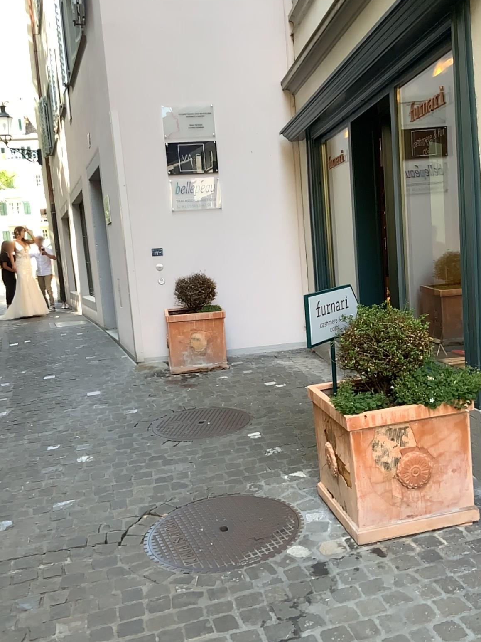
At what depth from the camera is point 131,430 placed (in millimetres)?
4523

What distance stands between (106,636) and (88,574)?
462 millimetres

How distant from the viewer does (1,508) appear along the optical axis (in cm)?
346

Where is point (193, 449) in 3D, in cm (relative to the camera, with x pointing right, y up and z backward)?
(-29, -79, -407)

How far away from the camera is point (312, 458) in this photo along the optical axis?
12.2 feet

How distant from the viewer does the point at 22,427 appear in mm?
4844

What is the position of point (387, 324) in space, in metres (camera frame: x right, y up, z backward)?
(0.63, -0.02, -2.82)

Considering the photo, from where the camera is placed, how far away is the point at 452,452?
9.08 feet

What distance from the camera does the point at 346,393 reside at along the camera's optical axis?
9.46 feet

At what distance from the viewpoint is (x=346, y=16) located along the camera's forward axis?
4.67 m

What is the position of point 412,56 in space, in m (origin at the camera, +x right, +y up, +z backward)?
(0.91, 1.39, -3.52)

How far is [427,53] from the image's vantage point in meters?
3.37

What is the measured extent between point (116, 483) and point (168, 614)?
1324 millimetres

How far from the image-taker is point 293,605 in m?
2.37

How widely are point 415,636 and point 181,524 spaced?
130 centimetres

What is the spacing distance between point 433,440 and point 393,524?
390mm
